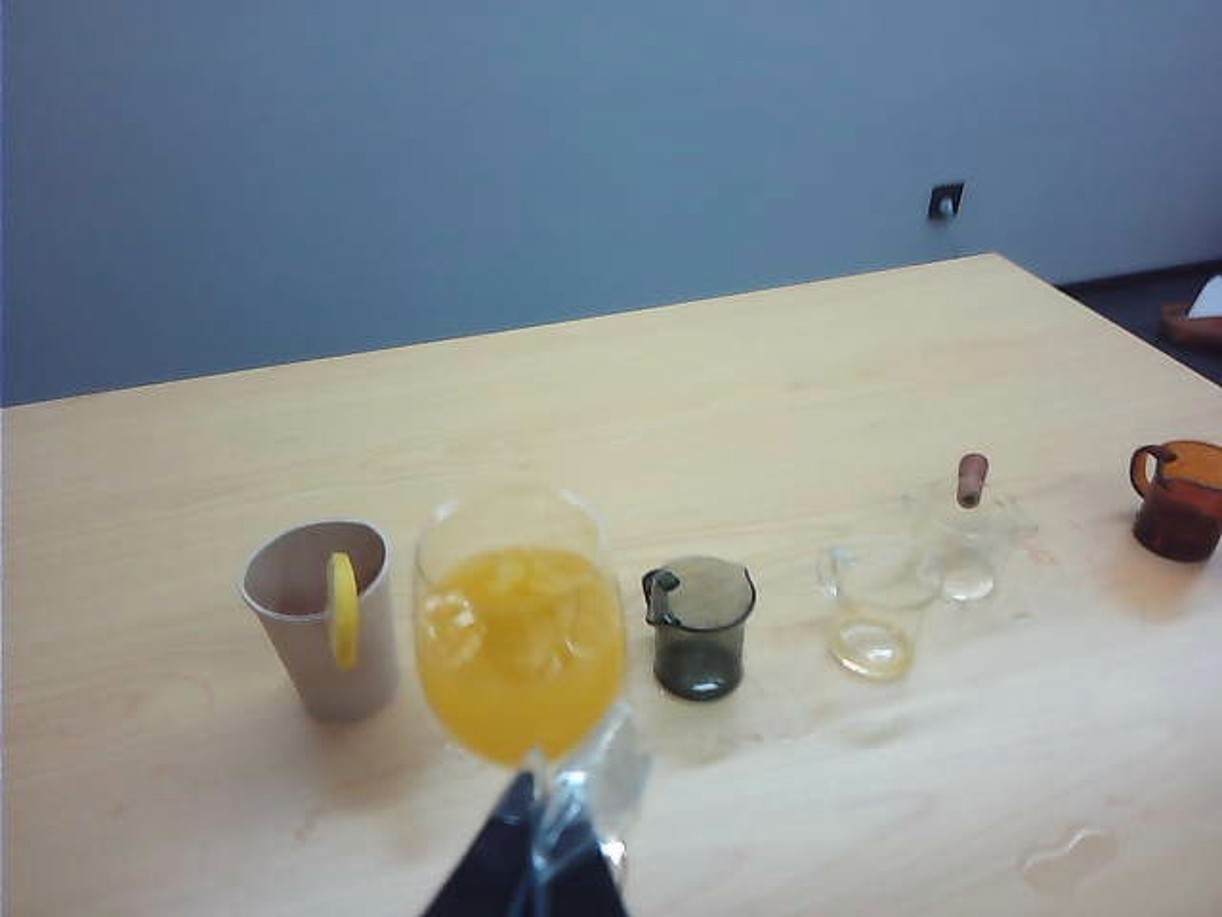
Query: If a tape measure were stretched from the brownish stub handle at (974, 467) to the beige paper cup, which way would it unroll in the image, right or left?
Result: Left
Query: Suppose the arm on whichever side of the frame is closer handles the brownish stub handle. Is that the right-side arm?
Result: Yes
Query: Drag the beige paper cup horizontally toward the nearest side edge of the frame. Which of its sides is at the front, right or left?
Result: Left
